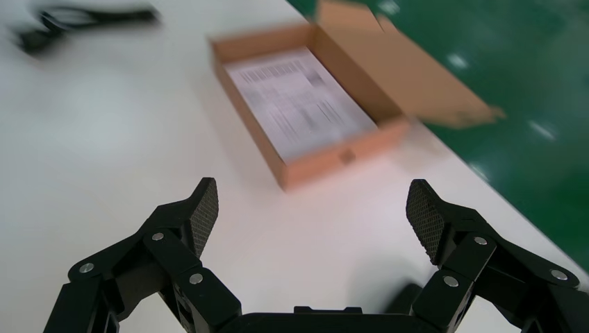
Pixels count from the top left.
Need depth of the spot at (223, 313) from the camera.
roughly 2.7 inches
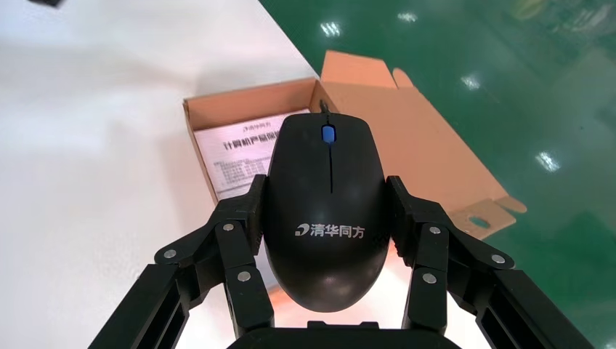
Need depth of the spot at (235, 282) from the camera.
roughly 3.4 inches
